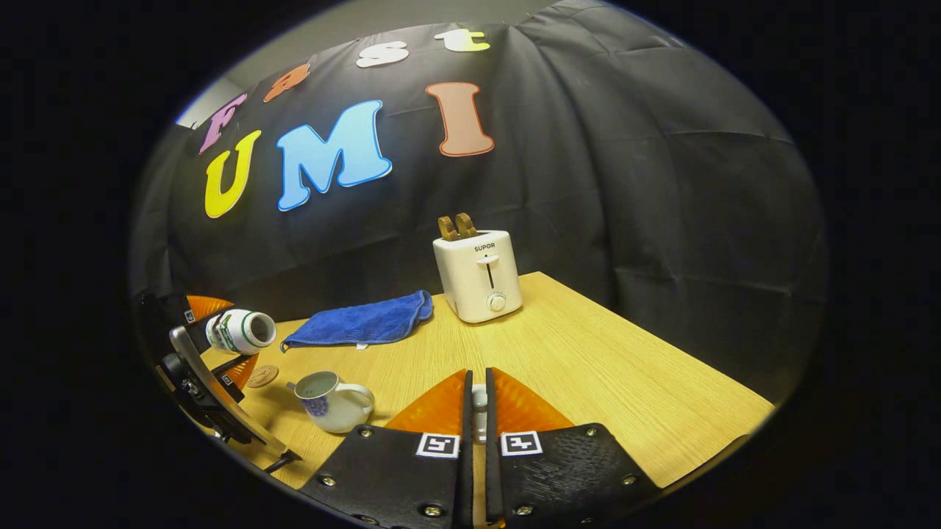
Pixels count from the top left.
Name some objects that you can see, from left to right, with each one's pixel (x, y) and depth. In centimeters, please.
white mug: [335, 405]; 16.5 cm
colorful letter cutout: [353, 136]; 51.2 cm
blue cloth: [392, 320]; 43.7 cm
colorful letter cutout: [464, 134]; 59.2 cm
white toaster: [478, 273]; 39.7 cm

